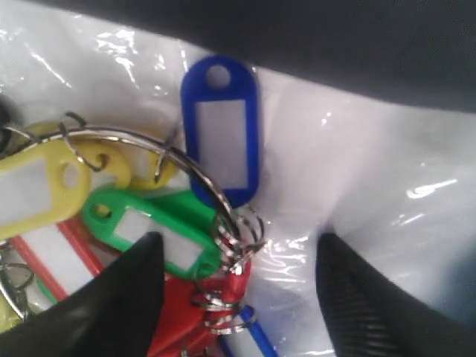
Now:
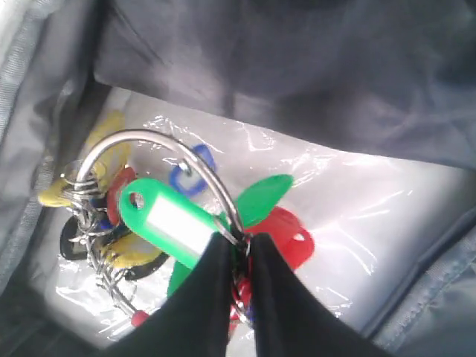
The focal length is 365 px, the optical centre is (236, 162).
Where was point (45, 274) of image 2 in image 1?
out of view
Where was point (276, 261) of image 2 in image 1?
on the gripper
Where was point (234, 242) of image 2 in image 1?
on the gripper
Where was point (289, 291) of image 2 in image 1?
on the gripper
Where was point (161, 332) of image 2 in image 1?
on the gripper
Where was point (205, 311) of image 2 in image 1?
on the gripper
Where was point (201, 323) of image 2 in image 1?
on the gripper
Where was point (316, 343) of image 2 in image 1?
on the gripper
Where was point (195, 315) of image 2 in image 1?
on the gripper
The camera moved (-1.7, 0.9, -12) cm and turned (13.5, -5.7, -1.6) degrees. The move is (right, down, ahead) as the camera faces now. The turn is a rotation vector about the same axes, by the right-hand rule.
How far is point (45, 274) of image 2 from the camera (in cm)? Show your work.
In image 1: out of view, so can't triangulate
Estimated depth ~ 26.6 cm
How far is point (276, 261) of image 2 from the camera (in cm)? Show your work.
In image 1: it moves with the camera, so can't triangulate
Estimated depth ~ 9.5 cm
